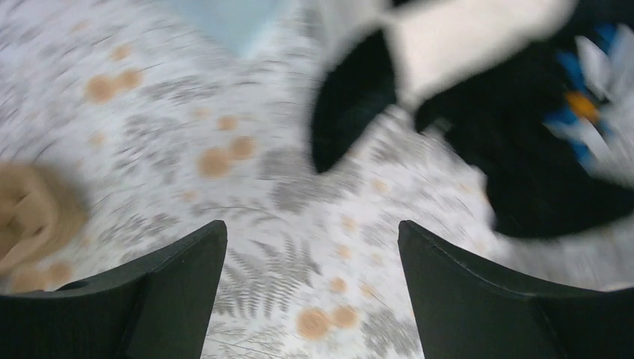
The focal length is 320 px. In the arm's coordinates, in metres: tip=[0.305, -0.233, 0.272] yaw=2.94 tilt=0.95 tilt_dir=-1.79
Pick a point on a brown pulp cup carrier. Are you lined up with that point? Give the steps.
Brown pulp cup carrier: at (42, 215)
Where the gripper would land if lowered vertically: (310, 214)
Offset right in the picture ≈ -0.282 m
Offset up in the picture ≈ -0.002 m
Picture right, in the arm's axes = (cos(yaw), sin(yaw)) = (cos(2.94), sin(2.94)) = (-0.980, 0.200)
Picture up, in the arm's axes = (-sin(yaw), cos(yaw)) = (-0.200, -0.980)
Move = offset right · picture right + offset up · picture up = -0.282 · (-0.980, 0.200) + (-0.002) · (-0.200, -0.980) = (0.277, -0.054) m
Target = tip + move = (0.305, -0.233) + (0.277, -0.054) = (0.582, -0.287) m
Length of the move = √(0.277² + (-0.054)²) = 0.282 m
Lined up (within 0.02 m)? 0.282 ≥ 0.02, so no
